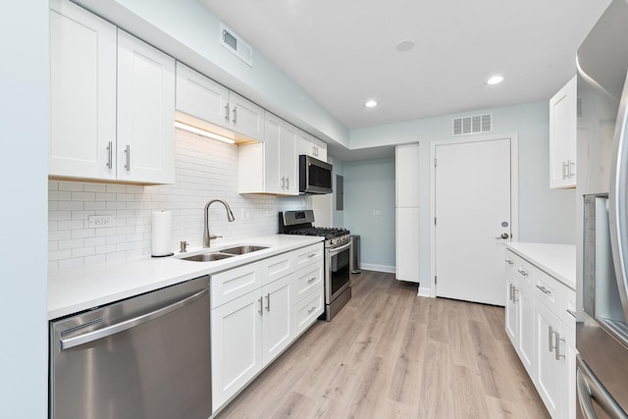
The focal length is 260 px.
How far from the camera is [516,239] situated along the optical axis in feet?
10.5

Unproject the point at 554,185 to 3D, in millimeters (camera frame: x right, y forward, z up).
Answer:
(1964, 2086, 192)

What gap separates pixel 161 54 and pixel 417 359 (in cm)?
292

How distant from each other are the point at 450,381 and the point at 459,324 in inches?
42.7

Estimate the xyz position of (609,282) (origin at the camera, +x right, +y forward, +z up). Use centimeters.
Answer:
(73, 63, -18)

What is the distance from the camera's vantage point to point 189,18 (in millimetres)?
1542

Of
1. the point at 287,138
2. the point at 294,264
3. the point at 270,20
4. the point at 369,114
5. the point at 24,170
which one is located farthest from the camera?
the point at 369,114

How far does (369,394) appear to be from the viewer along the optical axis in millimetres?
1760

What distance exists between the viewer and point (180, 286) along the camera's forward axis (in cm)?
129

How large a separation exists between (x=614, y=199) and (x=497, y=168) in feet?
10.9

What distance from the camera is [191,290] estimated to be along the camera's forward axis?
4.43ft

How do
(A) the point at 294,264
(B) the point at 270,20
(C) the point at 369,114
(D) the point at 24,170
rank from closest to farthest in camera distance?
1. (D) the point at 24,170
2. (B) the point at 270,20
3. (A) the point at 294,264
4. (C) the point at 369,114

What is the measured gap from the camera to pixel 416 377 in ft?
6.37

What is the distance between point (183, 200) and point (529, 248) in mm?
2837

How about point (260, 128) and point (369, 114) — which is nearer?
point (260, 128)

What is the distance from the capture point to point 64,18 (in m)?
1.15

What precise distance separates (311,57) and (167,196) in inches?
64.8

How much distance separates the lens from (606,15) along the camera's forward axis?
631 millimetres

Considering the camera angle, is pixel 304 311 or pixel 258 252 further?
pixel 304 311

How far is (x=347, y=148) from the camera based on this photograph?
4125 millimetres

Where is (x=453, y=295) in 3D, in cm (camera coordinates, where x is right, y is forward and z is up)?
(193, 352, -119)

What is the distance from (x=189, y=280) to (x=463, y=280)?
3.47 m

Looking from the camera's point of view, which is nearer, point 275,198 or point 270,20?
point 270,20
